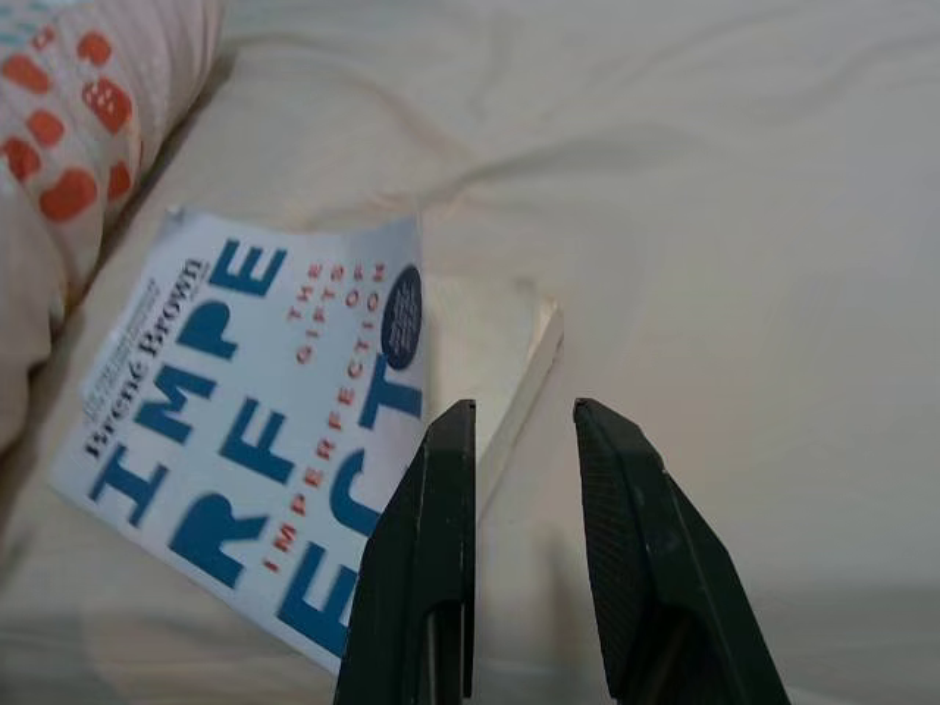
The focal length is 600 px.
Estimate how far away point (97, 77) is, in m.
0.411
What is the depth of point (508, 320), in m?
0.226
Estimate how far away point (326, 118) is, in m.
0.436
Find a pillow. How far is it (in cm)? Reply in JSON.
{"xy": [103, 74], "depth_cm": 41.8}
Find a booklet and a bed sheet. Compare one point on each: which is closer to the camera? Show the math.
Booklet: pixel (246, 436), depth: about 22.8 cm
Bed sheet: pixel (710, 172), depth: about 27.4 cm
Compare the depths: 22.8 < 27.4
Answer: booklet
